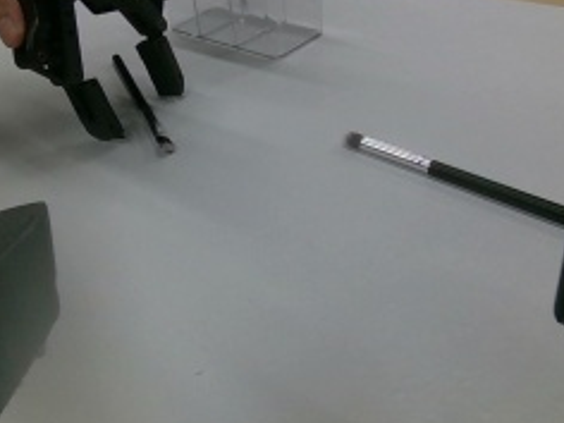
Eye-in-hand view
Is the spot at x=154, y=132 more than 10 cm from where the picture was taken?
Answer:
Yes
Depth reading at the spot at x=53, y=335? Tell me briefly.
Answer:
Depth: 20.9 cm.
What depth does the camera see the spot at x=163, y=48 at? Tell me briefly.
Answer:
33.3 cm.
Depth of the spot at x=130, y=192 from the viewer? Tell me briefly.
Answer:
Estimated at 27.6 cm.
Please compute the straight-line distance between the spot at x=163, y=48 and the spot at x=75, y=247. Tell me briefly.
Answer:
Approximately 15.3 cm.
